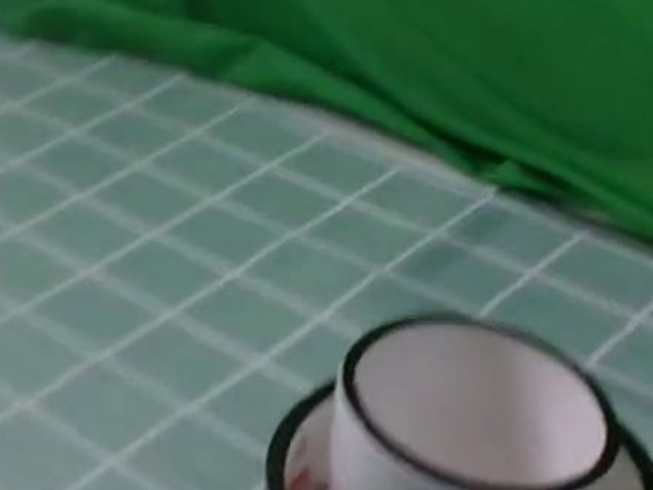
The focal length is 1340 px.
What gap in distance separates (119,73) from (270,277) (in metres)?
0.204

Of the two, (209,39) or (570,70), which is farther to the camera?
(209,39)

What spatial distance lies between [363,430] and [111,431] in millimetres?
154

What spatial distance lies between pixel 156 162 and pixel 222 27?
4.35 inches

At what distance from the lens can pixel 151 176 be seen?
624 mm

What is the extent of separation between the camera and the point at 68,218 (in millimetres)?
593

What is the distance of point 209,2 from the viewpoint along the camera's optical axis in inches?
28.23

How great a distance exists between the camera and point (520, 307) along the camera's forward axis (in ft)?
1.786

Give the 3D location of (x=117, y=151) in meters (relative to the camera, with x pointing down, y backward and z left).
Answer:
(-0.045, -0.642, 0.100)

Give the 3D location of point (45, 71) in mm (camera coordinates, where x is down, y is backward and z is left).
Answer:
(-92, -711, 150)

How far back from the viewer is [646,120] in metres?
0.581

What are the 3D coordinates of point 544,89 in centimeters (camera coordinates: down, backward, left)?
(-6.9, -60.7, -9.7)

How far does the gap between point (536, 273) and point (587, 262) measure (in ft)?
0.075

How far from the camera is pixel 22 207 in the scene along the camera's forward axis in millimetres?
599

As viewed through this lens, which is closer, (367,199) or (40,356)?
(40,356)

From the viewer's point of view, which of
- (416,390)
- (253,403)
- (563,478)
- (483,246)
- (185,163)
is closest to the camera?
(563,478)

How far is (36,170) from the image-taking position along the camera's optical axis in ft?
2.057

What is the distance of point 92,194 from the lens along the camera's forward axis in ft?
2.002

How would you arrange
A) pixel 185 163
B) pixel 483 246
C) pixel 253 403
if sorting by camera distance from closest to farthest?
1. pixel 253 403
2. pixel 483 246
3. pixel 185 163

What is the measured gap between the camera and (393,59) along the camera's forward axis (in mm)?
651

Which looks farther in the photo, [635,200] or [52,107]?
[52,107]

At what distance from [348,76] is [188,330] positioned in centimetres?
19.8

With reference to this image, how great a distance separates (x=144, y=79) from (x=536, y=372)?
1.210 ft
